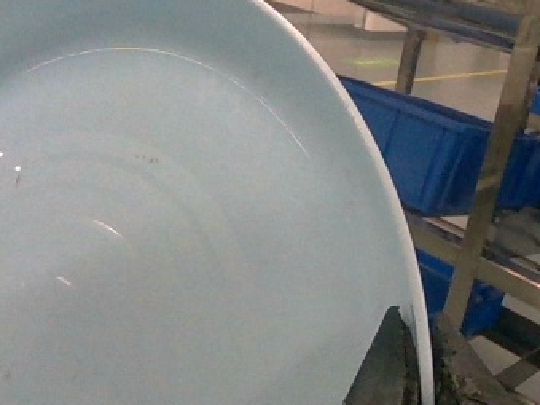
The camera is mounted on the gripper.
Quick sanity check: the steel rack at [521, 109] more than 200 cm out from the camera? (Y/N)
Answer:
N
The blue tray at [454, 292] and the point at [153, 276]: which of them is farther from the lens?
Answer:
I think the blue tray at [454, 292].
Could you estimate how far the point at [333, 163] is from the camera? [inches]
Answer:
That's 4.3 in.
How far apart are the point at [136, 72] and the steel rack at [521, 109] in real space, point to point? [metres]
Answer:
About 0.884 m.
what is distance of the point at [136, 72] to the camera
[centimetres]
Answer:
It's about 14.3 cm away.
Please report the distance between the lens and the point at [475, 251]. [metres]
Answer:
Looks like 1.023 m.
